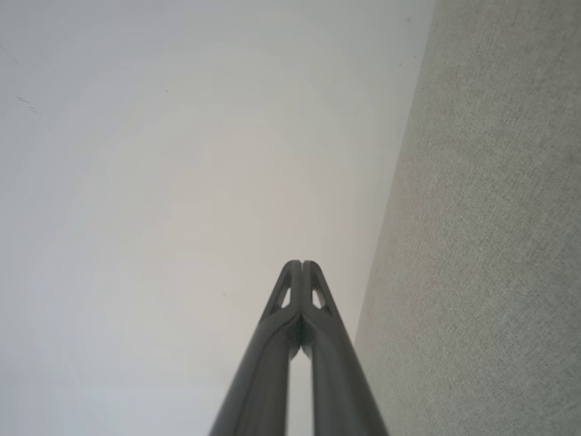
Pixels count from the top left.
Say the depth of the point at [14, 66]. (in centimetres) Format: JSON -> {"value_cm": 46}
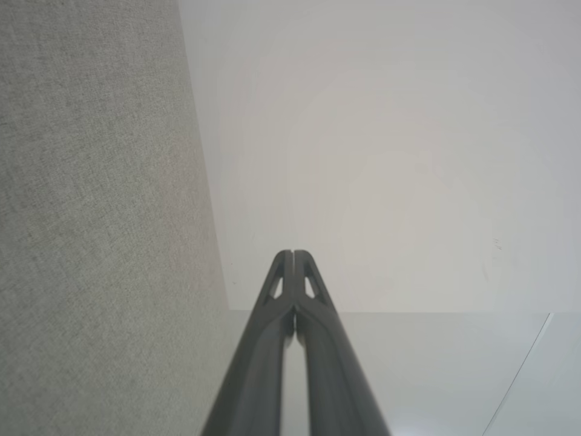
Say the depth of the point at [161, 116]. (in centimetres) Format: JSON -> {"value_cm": 27}
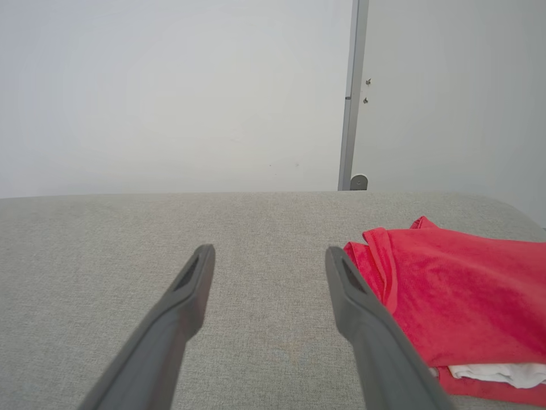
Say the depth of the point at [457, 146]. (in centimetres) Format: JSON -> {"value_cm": 71}
